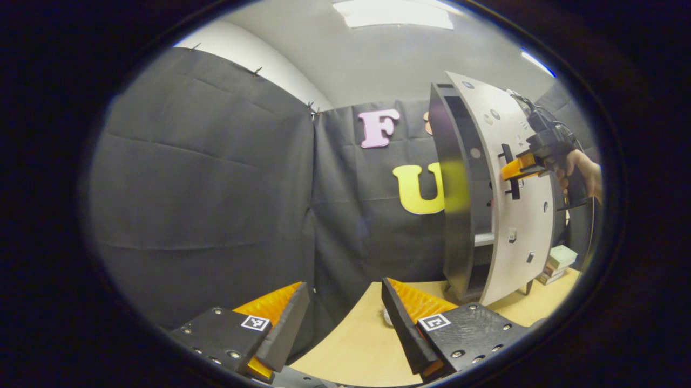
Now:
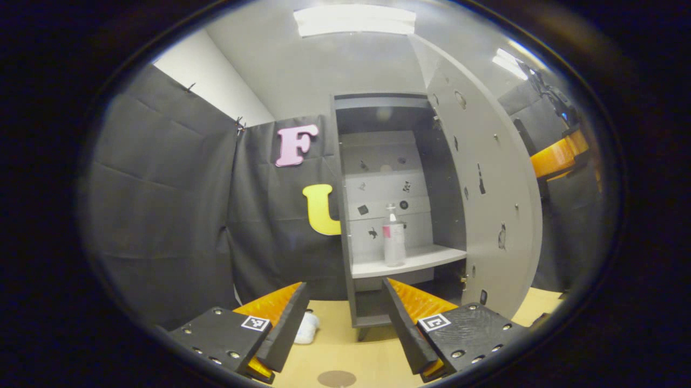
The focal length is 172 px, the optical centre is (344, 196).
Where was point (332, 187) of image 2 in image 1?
[421, 168]
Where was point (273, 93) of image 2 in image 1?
[332, 80]
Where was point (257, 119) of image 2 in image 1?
[324, 106]
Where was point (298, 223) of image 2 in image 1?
[390, 202]
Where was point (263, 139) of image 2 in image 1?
[343, 122]
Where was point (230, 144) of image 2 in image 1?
[308, 126]
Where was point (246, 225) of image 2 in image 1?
[333, 206]
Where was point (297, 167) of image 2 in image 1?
[384, 149]
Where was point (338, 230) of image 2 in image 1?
[433, 209]
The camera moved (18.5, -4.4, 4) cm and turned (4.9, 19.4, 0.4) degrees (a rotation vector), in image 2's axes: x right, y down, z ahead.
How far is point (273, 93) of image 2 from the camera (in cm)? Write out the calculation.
Same point in image 1: (332, 80)
Lens distortion: too large to triangulate
Depth ≈ 212.4 cm
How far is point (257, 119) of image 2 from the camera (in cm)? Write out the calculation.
Same point in image 1: (324, 106)
Lens distortion: too large to triangulate
Depth ≈ 204.4 cm
